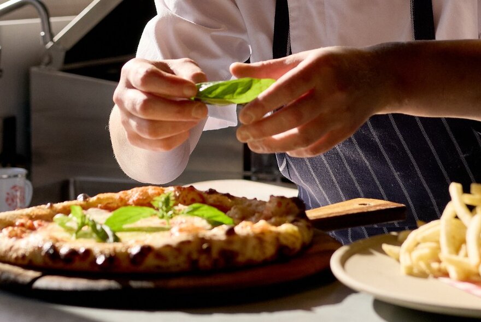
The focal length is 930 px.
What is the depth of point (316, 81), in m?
0.805
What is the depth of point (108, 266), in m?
0.778
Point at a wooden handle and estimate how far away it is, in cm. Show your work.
Location: (356, 213)
Edge pixels: (309, 218), (405, 209)
Apparent span = √((405 - 309)² + (218 - 209)²) = 96 px
Actual span ≈ 10.1 cm
Depth = focal length · actual span / apparent span = 930 · 10.1 / 96 = 97.8 cm
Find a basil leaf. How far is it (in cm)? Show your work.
Location: (231, 90)
Edge pixels: (191, 98), (275, 81)
Apparent span = √((275 - 191)² + (98 - 81)²) = 86 px
Actual span ≈ 7.6 cm
Depth = focal length · actual span / apparent span = 930 · 7.6 / 86 = 82.2 cm
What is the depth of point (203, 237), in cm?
79.5
